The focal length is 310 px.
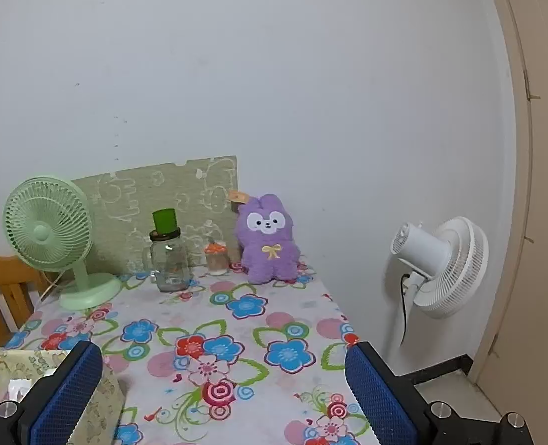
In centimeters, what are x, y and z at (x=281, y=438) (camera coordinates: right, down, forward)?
(1.9, 25.2, 29.9)

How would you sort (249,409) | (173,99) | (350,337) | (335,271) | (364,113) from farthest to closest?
1. (335,271)
2. (364,113)
3. (173,99)
4. (350,337)
5. (249,409)

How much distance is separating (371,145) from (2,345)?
4.518 feet

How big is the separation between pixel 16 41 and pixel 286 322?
3.321ft

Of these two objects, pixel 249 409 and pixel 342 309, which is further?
pixel 342 309

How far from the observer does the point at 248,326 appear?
52.8 centimetres

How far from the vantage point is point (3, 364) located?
0.277 meters

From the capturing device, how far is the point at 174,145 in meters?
0.717

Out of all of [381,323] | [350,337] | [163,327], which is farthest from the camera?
[381,323]

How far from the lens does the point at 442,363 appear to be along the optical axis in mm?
1158

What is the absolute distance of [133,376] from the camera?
0.395m

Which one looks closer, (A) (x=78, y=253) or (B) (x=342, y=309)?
(A) (x=78, y=253)

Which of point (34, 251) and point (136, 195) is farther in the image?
point (136, 195)

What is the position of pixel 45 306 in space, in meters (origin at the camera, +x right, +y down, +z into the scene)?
(-0.563, 0.199, 0.585)

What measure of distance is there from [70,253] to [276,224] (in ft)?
1.525

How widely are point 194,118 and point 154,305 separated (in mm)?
454

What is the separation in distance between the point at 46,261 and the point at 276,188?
1.904 ft

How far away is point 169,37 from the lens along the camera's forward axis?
63.4cm

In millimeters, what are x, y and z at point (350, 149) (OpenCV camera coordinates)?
(211, -200, 803)

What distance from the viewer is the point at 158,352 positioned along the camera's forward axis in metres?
0.454

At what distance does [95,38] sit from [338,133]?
0.681 meters

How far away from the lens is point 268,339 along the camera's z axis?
19.39 inches

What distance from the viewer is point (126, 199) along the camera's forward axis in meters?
0.726
